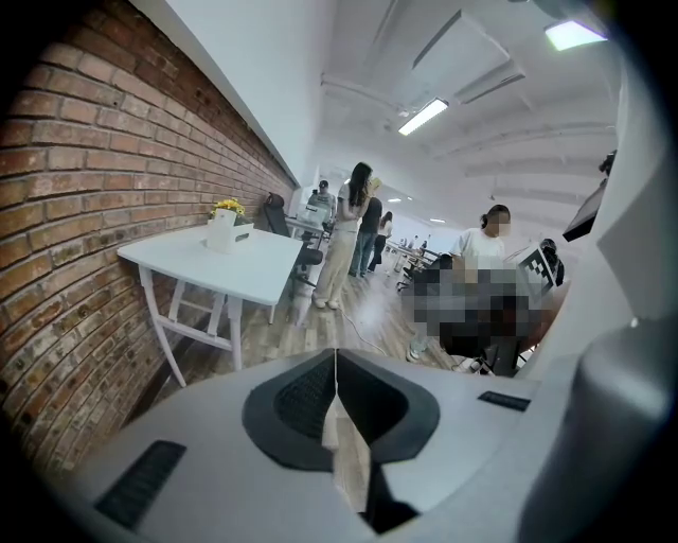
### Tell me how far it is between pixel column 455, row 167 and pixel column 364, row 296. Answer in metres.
4.04 m

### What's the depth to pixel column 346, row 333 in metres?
1.51 m

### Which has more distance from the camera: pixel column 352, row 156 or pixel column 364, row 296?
Pixel column 352, row 156

